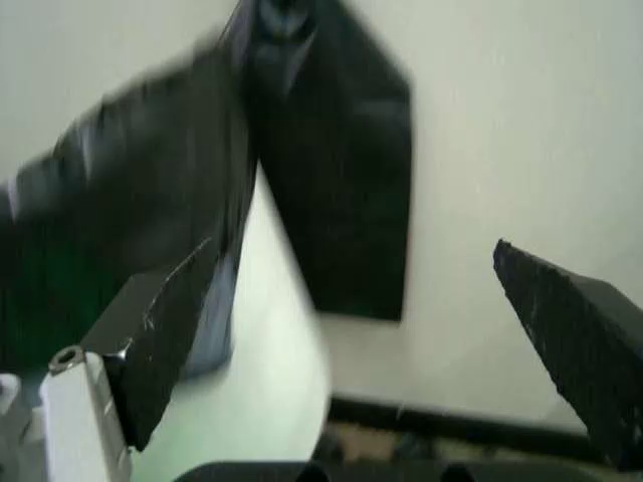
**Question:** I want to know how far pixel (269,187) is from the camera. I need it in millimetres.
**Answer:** About 447 millimetres

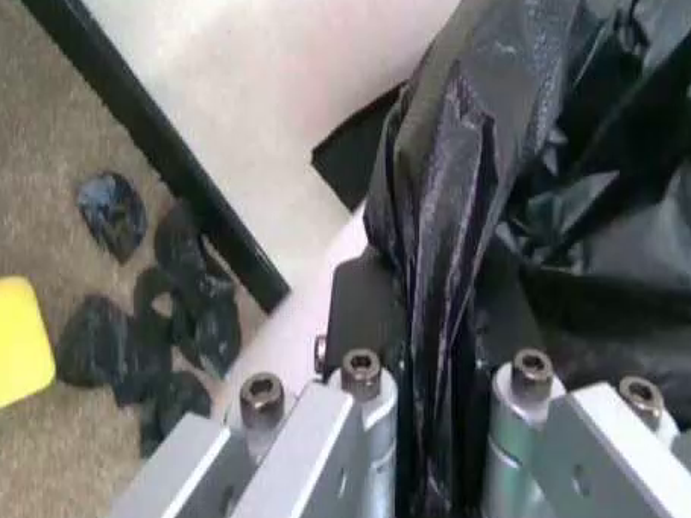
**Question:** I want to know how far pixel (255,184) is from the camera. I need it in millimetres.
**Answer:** About 471 millimetres

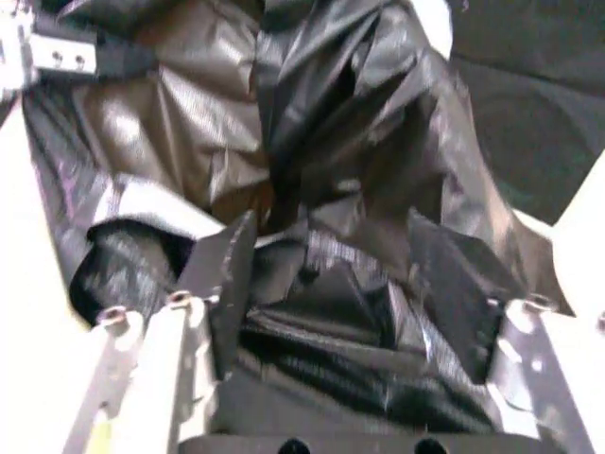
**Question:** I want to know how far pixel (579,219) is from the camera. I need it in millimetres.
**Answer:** About 352 millimetres

